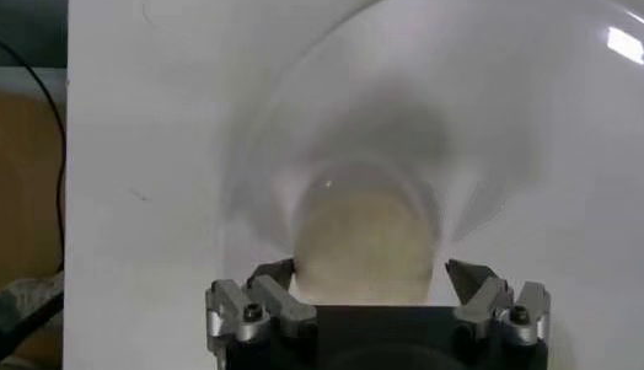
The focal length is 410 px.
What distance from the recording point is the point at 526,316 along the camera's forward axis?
0.148m

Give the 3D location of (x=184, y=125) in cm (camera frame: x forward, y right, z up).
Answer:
(25.4, -8.3, 3.6)

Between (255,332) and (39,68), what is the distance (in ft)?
2.792

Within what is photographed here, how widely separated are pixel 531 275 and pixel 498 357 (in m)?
0.133

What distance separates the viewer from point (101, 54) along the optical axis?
253 mm

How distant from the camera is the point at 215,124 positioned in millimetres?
253

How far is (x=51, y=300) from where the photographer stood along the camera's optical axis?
73.6cm

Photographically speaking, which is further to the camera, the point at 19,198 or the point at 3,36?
the point at 19,198

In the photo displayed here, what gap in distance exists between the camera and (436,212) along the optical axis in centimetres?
24.9

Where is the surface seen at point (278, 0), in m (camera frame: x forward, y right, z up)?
(0.247, -0.026, 0.112)

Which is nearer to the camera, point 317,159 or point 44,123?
point 317,159

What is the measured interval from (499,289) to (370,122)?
11.8 centimetres

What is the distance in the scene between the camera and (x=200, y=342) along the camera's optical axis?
0.263 meters

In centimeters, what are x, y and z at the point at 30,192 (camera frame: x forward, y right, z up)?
(100.7, -68.2, -1.7)

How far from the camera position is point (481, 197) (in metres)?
0.246

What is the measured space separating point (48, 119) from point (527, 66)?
42.18 inches

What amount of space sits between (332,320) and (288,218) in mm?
94

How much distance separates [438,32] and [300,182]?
4.63 inches

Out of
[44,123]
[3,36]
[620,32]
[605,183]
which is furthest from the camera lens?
[44,123]

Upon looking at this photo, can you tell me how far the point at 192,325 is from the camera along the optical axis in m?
0.263

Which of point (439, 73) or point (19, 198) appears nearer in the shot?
point (439, 73)

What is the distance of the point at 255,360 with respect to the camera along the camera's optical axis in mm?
137

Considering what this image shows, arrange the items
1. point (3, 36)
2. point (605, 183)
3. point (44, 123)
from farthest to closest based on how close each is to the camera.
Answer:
point (44, 123)
point (3, 36)
point (605, 183)
